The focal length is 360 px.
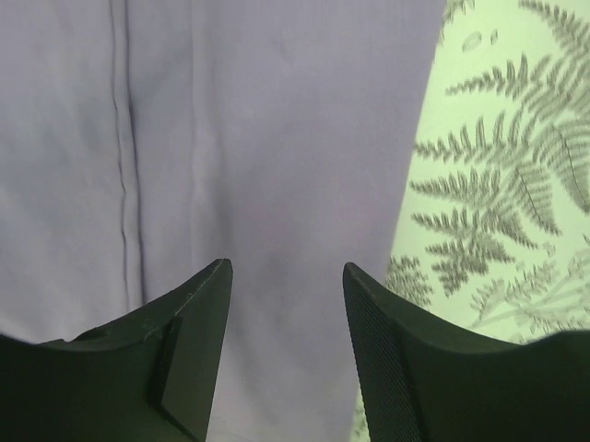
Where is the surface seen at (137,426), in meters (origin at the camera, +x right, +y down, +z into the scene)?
(-0.027, 0.037, 0.065)

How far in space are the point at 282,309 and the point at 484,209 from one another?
0.409 ft

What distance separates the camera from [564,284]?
0.197 meters

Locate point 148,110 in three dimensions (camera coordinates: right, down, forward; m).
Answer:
(-0.070, -0.057, 0.180)

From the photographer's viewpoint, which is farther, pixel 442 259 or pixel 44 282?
pixel 44 282

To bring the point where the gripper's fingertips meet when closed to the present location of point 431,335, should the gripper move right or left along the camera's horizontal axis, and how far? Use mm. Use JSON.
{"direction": "right", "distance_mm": 31}

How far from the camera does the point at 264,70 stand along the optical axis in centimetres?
16.9

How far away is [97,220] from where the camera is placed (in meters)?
0.206

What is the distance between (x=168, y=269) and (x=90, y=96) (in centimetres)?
10.1

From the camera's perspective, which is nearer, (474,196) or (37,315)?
(474,196)

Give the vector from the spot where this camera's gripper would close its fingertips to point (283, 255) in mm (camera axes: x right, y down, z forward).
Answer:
(-1, 0, 55)

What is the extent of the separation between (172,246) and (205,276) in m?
0.097

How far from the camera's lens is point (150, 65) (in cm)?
17.2

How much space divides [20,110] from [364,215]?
187mm

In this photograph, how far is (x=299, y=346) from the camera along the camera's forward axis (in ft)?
0.748

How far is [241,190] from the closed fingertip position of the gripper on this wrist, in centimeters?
6.0

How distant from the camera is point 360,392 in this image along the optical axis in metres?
0.106

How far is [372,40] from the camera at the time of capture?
160 millimetres

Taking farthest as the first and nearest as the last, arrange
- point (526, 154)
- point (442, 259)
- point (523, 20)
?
point (442, 259), point (526, 154), point (523, 20)

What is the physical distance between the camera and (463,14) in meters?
0.154

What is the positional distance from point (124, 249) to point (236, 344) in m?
0.091

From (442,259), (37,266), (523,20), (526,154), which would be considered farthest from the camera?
(37,266)

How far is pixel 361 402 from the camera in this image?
0.344 ft

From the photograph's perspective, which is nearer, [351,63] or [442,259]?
[351,63]

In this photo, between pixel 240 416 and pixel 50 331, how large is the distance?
0.142m

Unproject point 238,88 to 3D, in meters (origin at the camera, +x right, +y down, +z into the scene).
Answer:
(-0.024, -0.065, 0.173)

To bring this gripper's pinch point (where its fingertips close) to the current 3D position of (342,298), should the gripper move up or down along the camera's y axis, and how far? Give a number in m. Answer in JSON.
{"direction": "down", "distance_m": 0.026}
